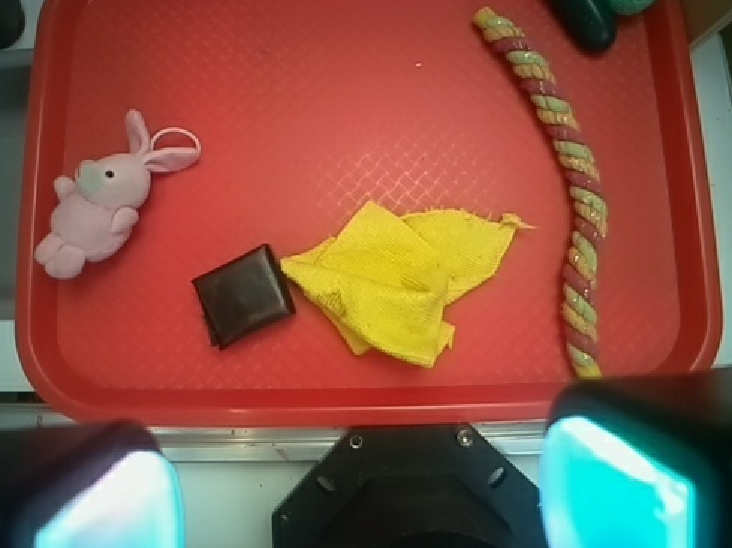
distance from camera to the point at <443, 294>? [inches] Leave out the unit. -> 10.6
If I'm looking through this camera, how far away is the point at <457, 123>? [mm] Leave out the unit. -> 295
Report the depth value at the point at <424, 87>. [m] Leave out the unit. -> 0.296
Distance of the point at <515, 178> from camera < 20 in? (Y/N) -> Y
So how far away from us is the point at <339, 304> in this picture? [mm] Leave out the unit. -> 263
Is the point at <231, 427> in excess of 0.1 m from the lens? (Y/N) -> Y
